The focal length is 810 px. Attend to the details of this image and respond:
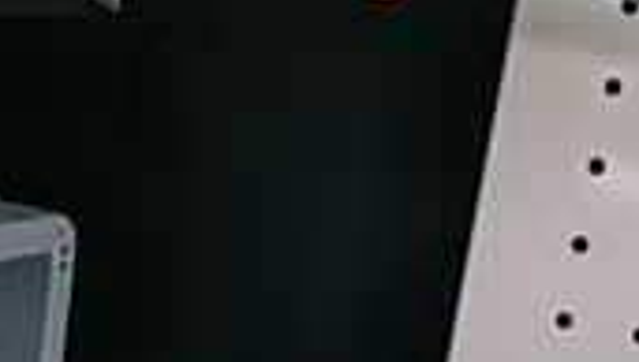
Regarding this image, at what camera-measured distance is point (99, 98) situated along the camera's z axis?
1.335ft

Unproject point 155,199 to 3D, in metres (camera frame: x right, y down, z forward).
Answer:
(-0.074, 0.010, 0.400)

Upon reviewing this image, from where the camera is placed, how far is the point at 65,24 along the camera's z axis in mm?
411

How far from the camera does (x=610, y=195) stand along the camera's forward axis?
285 millimetres

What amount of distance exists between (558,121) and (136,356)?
0.235 metres

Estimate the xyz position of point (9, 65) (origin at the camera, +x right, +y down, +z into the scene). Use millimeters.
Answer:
(-141, -53, 420)

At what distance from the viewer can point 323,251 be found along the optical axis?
37.6cm

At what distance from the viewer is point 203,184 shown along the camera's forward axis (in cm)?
39.2

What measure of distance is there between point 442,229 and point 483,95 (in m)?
0.062

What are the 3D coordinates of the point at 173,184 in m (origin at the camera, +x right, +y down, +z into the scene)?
(-0.065, 0.003, 0.397)

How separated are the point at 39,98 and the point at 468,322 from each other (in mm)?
235

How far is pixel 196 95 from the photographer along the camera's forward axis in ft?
1.282

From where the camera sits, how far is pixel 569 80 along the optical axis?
11.33 inches

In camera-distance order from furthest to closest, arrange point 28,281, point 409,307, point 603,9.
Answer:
point 409,307, point 603,9, point 28,281

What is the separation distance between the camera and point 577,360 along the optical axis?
0.291 meters

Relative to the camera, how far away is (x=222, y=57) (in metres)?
0.386

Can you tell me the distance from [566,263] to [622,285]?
0.023 metres

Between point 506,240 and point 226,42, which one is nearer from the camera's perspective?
point 506,240

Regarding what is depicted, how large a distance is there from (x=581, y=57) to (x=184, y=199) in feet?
0.646

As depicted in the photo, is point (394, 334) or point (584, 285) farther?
point (394, 334)

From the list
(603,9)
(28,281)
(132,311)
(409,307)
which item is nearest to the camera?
(28,281)

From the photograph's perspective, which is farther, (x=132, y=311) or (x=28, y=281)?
(x=132, y=311)

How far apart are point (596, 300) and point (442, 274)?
3.33 inches
